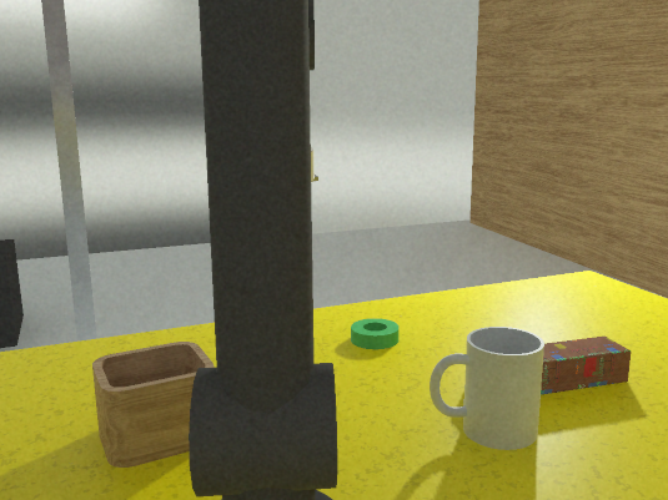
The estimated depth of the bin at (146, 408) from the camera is 59.1 cm.
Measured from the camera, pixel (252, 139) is 36.8 cm away.
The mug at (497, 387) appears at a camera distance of 59.3 cm.
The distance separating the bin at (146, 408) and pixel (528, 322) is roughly 56.3 cm.
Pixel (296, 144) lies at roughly 38.0 cm from the camera.
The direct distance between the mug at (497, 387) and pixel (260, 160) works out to 34.4 cm.
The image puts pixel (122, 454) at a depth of 59.3 cm.
